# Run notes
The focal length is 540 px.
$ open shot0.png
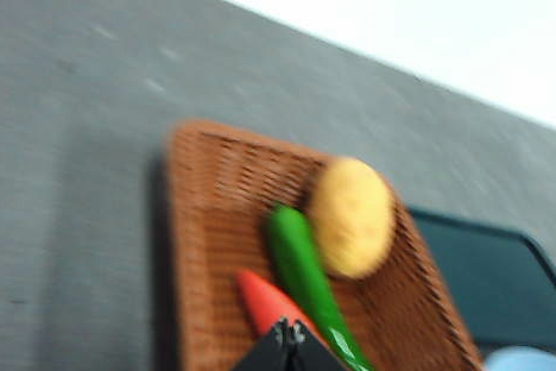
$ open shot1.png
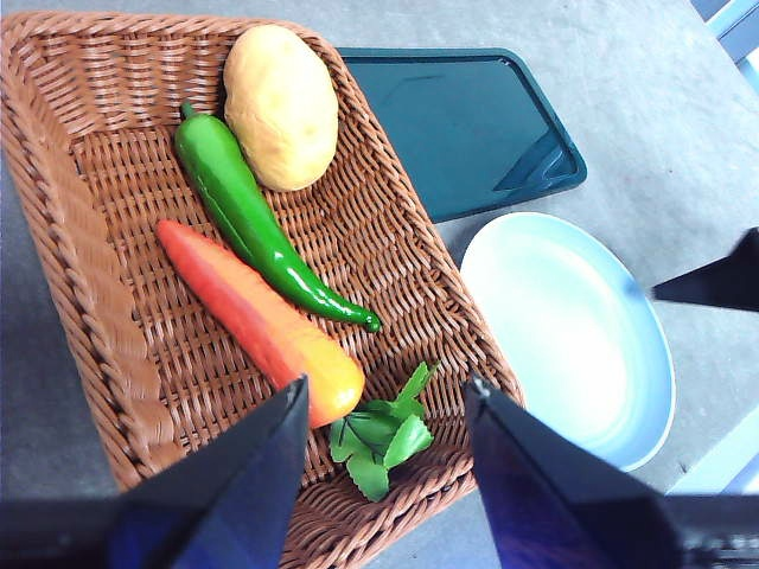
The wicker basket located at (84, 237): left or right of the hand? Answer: left
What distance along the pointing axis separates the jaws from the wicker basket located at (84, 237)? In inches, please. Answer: 4.8
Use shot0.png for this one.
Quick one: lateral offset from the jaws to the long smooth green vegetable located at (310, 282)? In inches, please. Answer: 0.5 to the right
